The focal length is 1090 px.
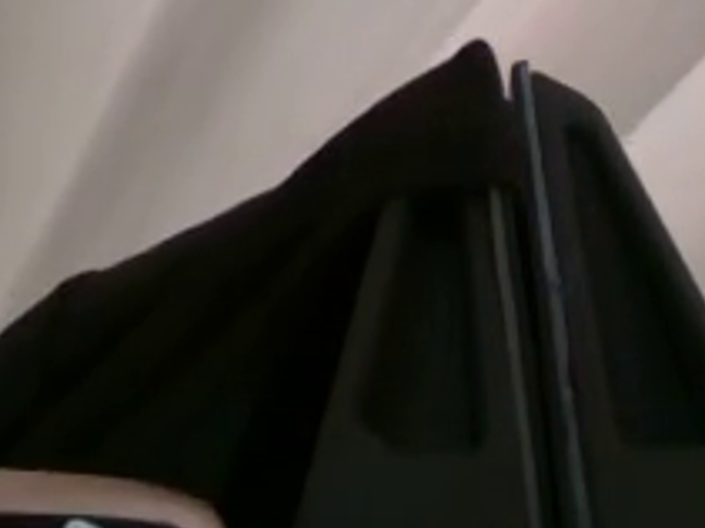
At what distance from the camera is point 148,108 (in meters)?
0.70

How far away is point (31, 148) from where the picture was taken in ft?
2.30

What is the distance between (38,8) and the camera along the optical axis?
0.58 meters

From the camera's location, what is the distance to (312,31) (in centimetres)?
60.4

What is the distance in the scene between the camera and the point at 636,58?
612 millimetres

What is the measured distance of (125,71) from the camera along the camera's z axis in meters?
0.69

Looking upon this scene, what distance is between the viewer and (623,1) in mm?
582

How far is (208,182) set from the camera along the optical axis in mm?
708
